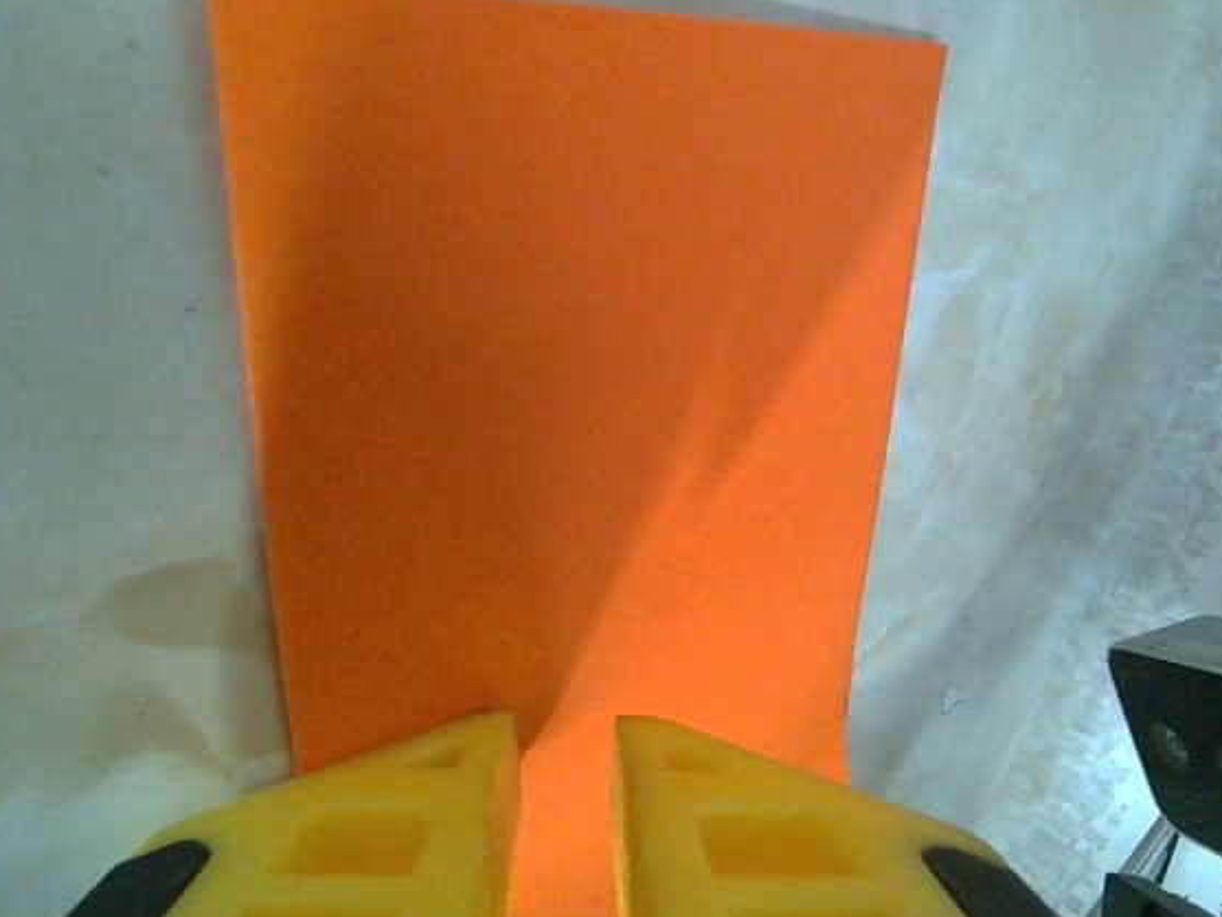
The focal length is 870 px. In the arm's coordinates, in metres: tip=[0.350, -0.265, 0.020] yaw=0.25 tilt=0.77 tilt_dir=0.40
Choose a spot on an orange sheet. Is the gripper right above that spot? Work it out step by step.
Orange sheet: at (578, 257)
Where the gripper would land: (541, 740)
Offset right in the picture: about 0.004 m
Offset up in the picture: about 0.053 m
Picture right, in the arm's axes = (cos(yaw), sin(yaw)) = (cos(0.25), sin(0.25)) = (0.969, 0.247)
Picture up, in the arm's axes = (-sin(yaw), cos(yaw)) = (-0.247, 0.969)
Move = offset right * picture right + offset up * picture up = 0.004 * (0.969, 0.247) + 0.053 * (-0.247, 0.969) = (-0.009, 0.052) m
New position = tip + move = (0.350, -0.265) + (-0.009, 0.052) = (0.341, -0.213) m
Length of the move = sqrt((-0.009)^2 + 0.052^2) = 0.053 m
Lined up (within 0.02 m)? 0.053 >= 0.02, so no
